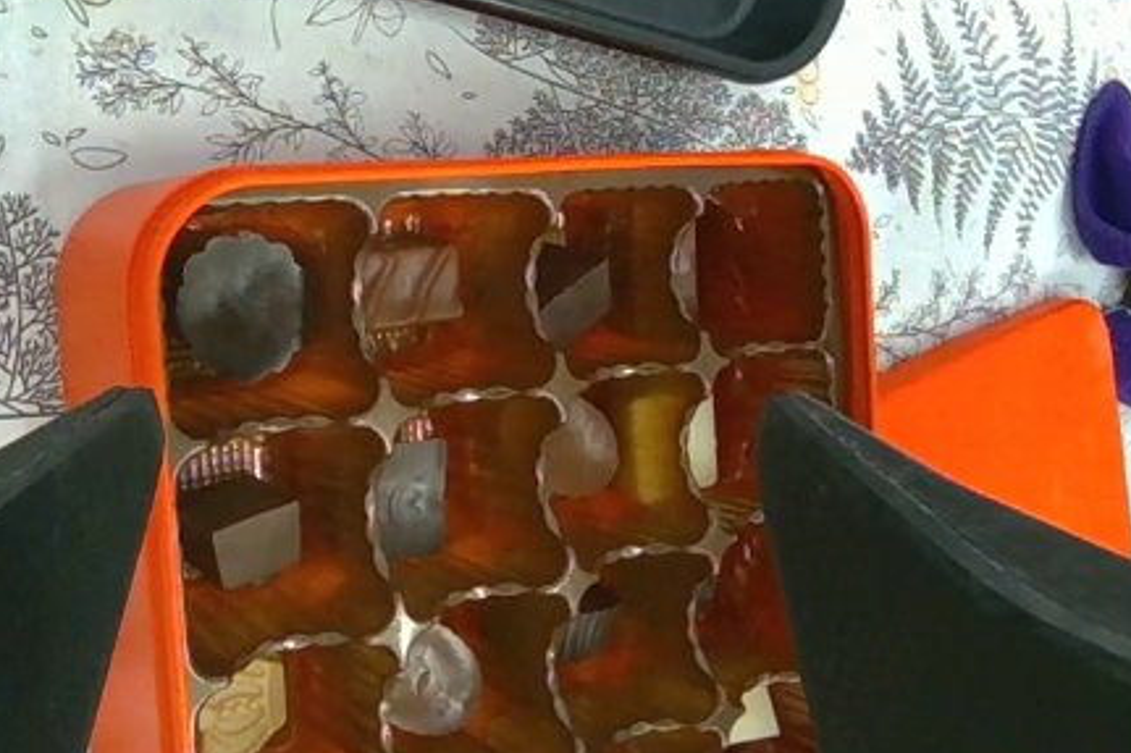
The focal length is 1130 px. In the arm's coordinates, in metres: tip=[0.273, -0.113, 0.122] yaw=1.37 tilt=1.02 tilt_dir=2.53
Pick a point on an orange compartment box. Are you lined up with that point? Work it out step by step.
Orange compartment box: at (106, 282)
Where the gripper would land if it went straight down: (210, 369)
Offset right in the image ≈ -0.026 m
Offset up in the image ≈ 0.017 m
Image right, in the arm's axes = (cos(yaw), sin(yaw)) = (cos(1.37), sin(1.37)) = (0.199, 0.980)
Image up, in the arm's axes = (-sin(yaw), cos(yaw)) = (-0.980, 0.199)
Move = offset right · image right + offset up · image up = -0.026 · (0.199, 0.980) + 0.017 · (-0.980, 0.199) = (-0.022, -0.022) m
New position = tip + move = (0.273, -0.113) + (-0.022, -0.022) = (0.251, -0.135) m
Distance to move = √((-0.022)² + (-0.022)²) = 0.031 m
Lined up (within 0.02 m)? 0.031 ≥ 0.02, so no
